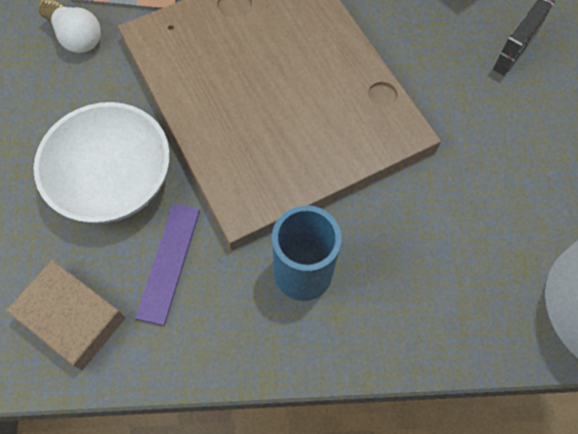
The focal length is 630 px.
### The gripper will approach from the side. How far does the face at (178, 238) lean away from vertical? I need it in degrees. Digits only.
90

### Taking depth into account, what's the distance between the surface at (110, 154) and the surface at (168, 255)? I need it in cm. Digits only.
9.1

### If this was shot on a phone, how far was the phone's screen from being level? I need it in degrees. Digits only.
23

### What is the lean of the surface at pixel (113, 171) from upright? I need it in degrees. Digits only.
90

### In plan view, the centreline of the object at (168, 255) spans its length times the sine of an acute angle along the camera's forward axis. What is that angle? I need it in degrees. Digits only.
77

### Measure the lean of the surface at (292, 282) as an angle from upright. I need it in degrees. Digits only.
0

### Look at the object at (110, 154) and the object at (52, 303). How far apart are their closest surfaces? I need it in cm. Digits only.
2.9

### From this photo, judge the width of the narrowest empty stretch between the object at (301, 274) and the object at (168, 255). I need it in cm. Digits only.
5.9

